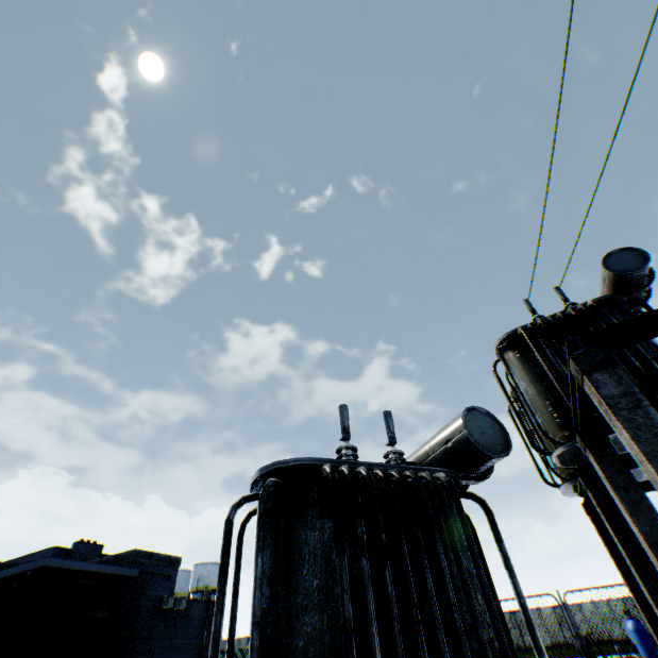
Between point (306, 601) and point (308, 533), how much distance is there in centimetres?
55

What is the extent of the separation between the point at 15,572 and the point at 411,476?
24.9 metres

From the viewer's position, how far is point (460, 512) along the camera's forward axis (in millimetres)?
3583

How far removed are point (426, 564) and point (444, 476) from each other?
3.48 ft

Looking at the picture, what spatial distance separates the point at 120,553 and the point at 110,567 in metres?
3.15

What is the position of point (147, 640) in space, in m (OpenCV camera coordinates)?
(-10.85, 18.70, 20.02)

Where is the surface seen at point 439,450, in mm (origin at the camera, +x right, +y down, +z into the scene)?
(1682, 1858, 5156)

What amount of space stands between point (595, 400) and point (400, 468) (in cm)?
220

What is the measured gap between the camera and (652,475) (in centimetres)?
291

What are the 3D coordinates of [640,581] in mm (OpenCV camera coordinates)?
(4923, 4015, 5374)

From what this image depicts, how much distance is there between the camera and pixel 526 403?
707 cm

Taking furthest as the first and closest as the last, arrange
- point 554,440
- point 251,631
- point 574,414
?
point 554,440
point 574,414
point 251,631

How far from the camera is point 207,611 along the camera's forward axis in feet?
78.0

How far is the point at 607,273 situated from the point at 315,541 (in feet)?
27.5

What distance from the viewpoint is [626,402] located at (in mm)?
3218

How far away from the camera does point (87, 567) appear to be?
18.2m

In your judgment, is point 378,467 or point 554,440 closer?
point 378,467

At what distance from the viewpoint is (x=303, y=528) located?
3.47 meters

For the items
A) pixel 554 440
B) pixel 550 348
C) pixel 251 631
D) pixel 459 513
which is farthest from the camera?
pixel 550 348

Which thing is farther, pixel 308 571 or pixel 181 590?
pixel 181 590

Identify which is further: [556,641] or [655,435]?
[556,641]

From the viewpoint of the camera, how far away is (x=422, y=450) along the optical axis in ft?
18.3

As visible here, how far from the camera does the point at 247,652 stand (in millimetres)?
27902
